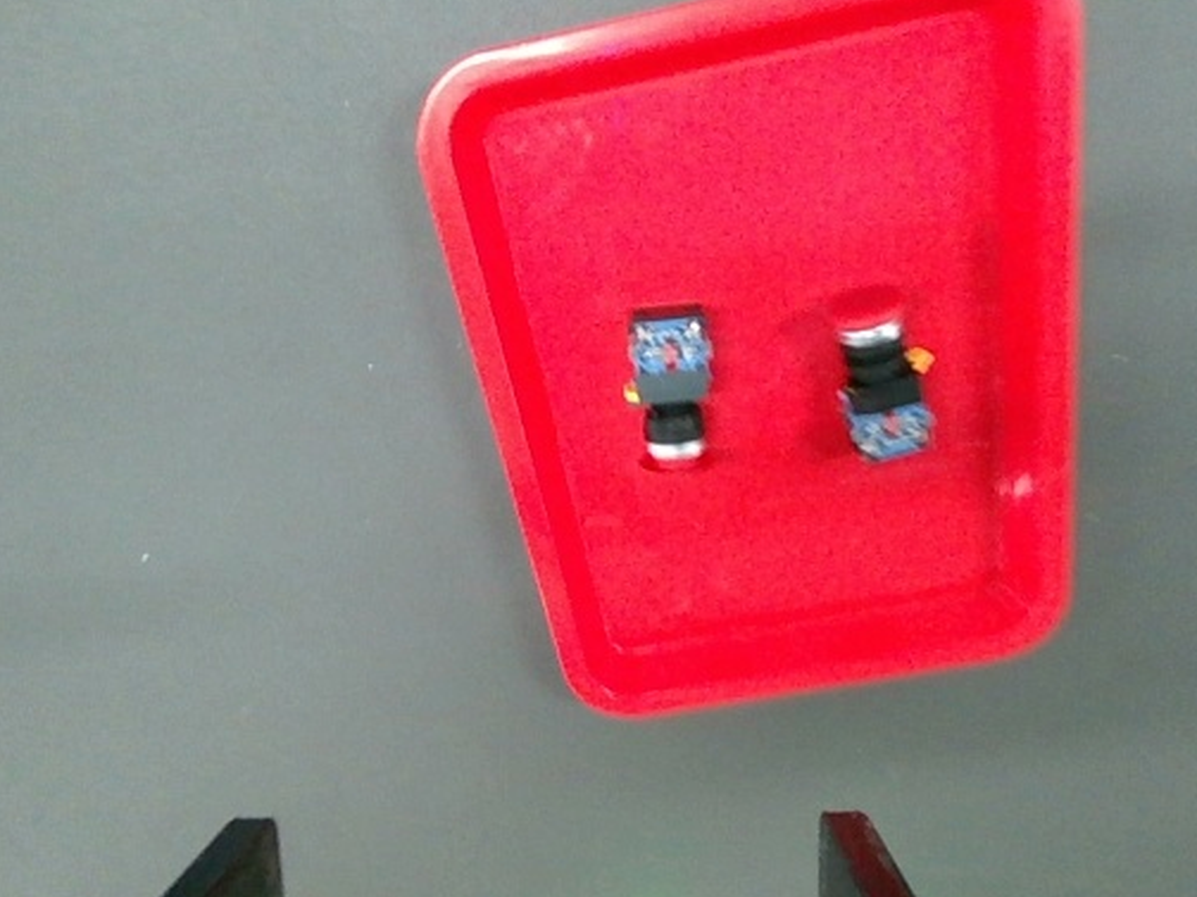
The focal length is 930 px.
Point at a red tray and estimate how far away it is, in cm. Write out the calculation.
Pixel: (772, 153)
Opposite edges: (490, 411), (1074, 277)
Span in the image = sqrt((1074 - 490)^2 + (411 - 277)^2) = 599 px
Actual span: about 26.5 cm
Distance from the camera = focal length * actual span / span in the image = 930 * 26.5 / 599 = 41.1 cm
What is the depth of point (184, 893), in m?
0.124
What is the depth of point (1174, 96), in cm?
38.5
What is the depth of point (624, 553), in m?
0.486
